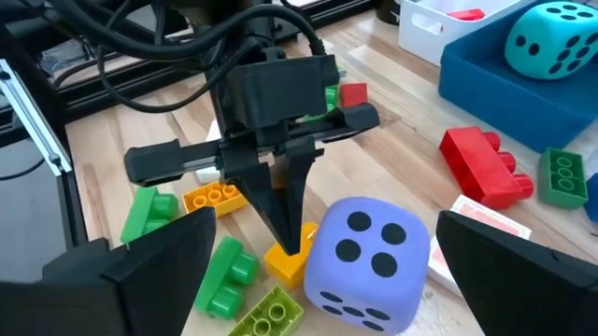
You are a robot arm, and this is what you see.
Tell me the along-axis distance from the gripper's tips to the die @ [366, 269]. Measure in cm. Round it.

Approx. 7 cm.

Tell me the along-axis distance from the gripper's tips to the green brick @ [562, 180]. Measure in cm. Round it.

Approx. 19 cm.

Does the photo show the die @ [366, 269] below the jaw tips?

Yes.

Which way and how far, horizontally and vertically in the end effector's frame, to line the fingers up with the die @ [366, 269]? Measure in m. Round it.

The gripper should go 0.03 m to the right and 0.08 m down.

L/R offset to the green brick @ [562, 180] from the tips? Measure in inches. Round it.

Around 10 in to the right.

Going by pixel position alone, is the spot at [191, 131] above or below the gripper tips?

In the image, the spot at [191, 131] is above the gripper tips.

